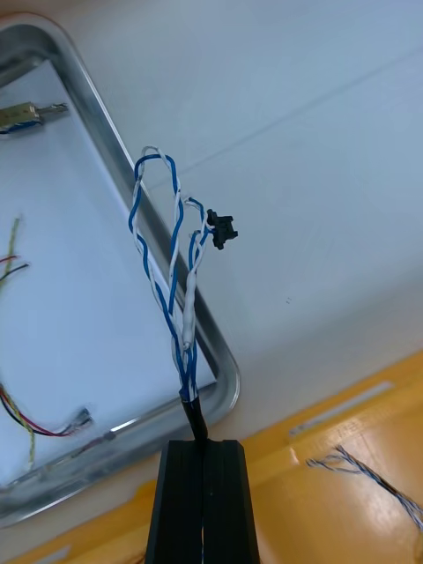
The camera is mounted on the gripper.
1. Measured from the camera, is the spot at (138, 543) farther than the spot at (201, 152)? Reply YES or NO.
NO
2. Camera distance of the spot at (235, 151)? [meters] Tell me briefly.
0.292 m.
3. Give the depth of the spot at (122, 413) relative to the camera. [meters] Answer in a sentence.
The camera is 0.303 m from the spot at (122, 413).
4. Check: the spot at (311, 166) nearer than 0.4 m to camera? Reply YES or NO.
YES
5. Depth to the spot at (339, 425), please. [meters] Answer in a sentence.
The camera is 0.255 m from the spot at (339, 425).
